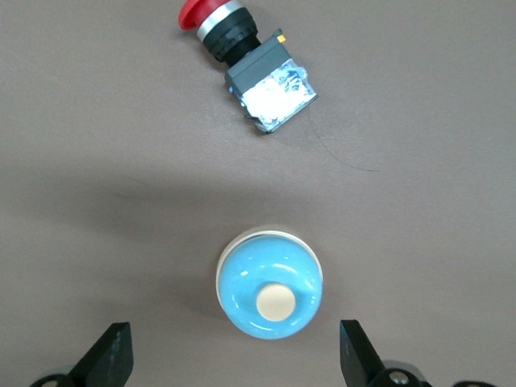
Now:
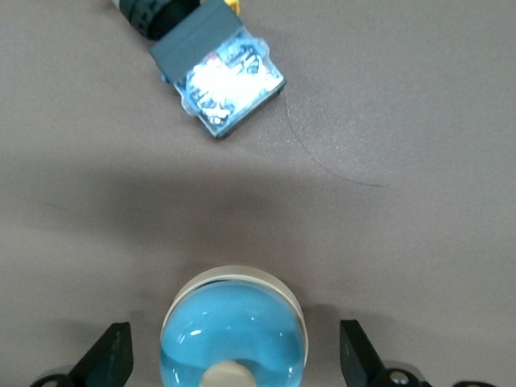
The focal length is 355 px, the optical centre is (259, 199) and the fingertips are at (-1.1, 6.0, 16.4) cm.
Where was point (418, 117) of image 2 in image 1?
[400, 123]
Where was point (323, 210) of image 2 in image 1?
[332, 187]
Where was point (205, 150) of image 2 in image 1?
[250, 141]
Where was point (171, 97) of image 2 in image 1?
[228, 102]
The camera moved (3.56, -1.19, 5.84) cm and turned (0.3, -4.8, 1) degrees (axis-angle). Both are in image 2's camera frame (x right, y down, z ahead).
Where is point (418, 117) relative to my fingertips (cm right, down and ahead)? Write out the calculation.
In image 1: (400, 123)
Lens distortion: small
Corrected for the turn = (400, 123) rotated by (-0.3, 4.8, -1) degrees = (434, 119)
Shift in x = 434 - 418 = 16 px
Pixels from centre = 434 - 259 = 175 px
Depth = (focal length * move right - pixels from centre * move ahead) / shift = (355 * 3.56 - 175 * 5.84) / 16 = (1263.8 - 1022) / 16 = 241.8 / 16 = 15.1 cm
Right of the camera = (x - centre x) * depth / focal length = (418 - 259) * 15.1 / 355 = 6.8 cm
Down from the camera = (y - centre y) * depth / focal length = (117 - 199) * 15.1 / 355 = -3.5 cm
Offset = (right, down, depth) - fingertips = (6.8, -3.5, 15.1) - (-1.1, 6.0, 16.4) = (7.9, -9.5, -1.3) cm
Would the fingertips close on that exact spot? no
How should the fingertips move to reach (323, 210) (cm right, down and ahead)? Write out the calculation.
In image 1: (332, 187)
Lens distortion: small
Corrected for the turn = (332, 187) rotated by (-0.3, 4.8, -1) degrees = (363, 187)
Shift in x = 363 - 323 = 40 px
Pixels from centre = 363 - 259 = 104 px
Depth = (focal length * move right - pixels from centre * move ahead) / shift = (355 * 3.56 - 104 * 5.84) / 40 = (1263.8 - 607.36) / 40 = 656.44 / 40 = 16.4 cm
Right of the camera = (x - centre x) * depth / focal length = (323 - 259) * 16.4 / 355 = 3.0 cm
Down from the camera = (y - centre y) * depth / focal length = (210 - 199) * 16.4 / 355 = 0.5 cm
Offset = (right, down, depth) - fingertips = (3.0, 0.5, 16.4) - (-1.1, 6.0, 16.4) = (4.1, -5.5, 0.0) cm
Would the fingertips close on that exact spot? no
